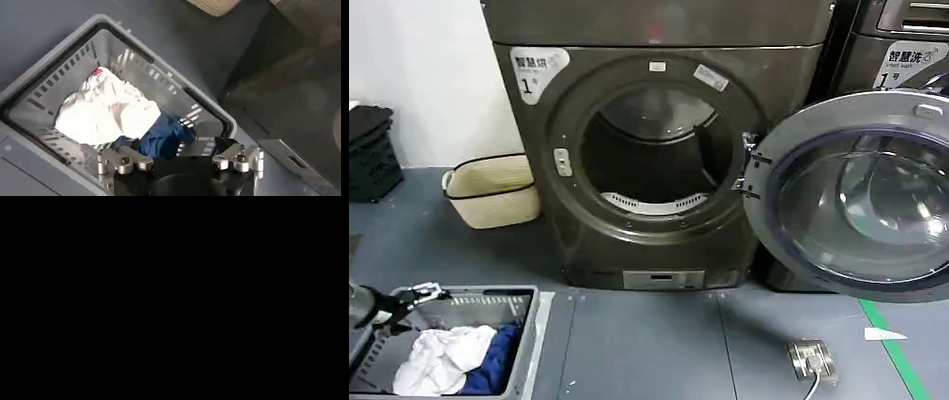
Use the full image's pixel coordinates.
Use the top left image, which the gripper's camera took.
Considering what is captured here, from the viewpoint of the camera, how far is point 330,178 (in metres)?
0.62

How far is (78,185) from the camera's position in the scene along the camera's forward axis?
0.49 meters

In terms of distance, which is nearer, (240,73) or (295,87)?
(295,87)

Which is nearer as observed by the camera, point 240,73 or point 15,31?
point 15,31

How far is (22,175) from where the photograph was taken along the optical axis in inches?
18.18

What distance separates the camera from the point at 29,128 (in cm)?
35.1

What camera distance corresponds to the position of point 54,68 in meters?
0.37

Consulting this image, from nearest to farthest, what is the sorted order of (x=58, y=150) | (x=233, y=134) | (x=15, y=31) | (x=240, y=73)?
(x=58, y=150) < (x=233, y=134) < (x=15, y=31) < (x=240, y=73)

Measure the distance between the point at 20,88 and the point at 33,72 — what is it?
1.50 inches

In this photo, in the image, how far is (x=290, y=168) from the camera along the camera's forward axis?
73.8 cm

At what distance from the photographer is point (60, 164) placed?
12.03 inches

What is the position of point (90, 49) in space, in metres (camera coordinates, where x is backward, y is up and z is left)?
(-0.442, 0.130, 0.205)

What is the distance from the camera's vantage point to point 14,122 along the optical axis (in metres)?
0.33

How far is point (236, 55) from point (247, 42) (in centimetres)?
12.5

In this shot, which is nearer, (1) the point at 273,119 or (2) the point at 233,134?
(2) the point at 233,134

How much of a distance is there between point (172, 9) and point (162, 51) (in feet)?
0.75

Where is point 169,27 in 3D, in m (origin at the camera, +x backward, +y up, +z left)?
(-0.756, 0.314, 0.006)

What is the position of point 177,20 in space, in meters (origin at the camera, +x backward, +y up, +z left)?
(-0.780, 0.355, -0.030)

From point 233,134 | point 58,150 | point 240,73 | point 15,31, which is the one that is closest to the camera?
point 58,150

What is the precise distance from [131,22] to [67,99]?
0.40 meters

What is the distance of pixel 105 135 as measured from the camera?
51.9 centimetres

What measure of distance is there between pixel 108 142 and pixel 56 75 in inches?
9.48

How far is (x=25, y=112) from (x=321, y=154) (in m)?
0.81
